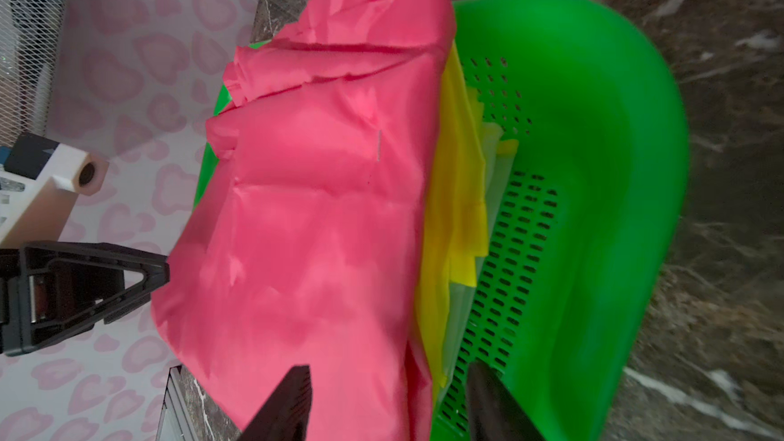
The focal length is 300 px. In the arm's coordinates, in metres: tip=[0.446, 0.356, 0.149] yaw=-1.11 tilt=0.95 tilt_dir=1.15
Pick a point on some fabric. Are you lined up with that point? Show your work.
Fabric: pixel (297, 252)
Going straight down, the gripper lands at: (430, 367)
Error right in the image ≈ -0.061 m
Error up in the image ≈ 0.043 m
Image right, in the arm's axes = (cos(yaw), sin(yaw)) = (cos(-1.11), sin(-1.11)) = (0.445, -0.896)
Image up, in the arm's axes = (-sin(yaw), cos(yaw)) = (0.896, 0.445)
Move = error right * image right + error up * image up = -0.061 * (0.445, -0.896) + 0.043 * (0.896, 0.445) = (0.011, 0.074) m
Goal = tip + move = (0.446, 0.356) + (0.011, 0.074) = (0.457, 0.430) m
Length of the move = sqrt(0.011^2 + 0.074^2) = 0.075 m
Lined up (within 0.02 m)? 0.075 >= 0.02, so no
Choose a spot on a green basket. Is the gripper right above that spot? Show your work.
Green basket: pixel (569, 75)
Going straight down, the gripper lands at: (430, 367)
Error right in the image ≈ 0.054 m
Error up in the image ≈ 0.103 m
Image right, in the arm's axes = (cos(yaw), sin(yaw)) = (cos(-1.11), sin(-1.11)) = (0.445, -0.896)
Image up, in the arm's axes = (-sin(yaw), cos(yaw)) = (0.896, 0.445)
Move = error right * image right + error up * image up = 0.054 * (0.445, -0.896) + 0.103 * (0.896, 0.445) = (0.116, -0.003) m
Goal = tip + move = (0.446, 0.356) + (0.116, -0.003) = (0.562, 0.353) m
Length of the move = sqrt(0.116^2 + (-0.003)^2) = 0.116 m
Lined up (within 0.02 m)? 0.116 >= 0.02, so no
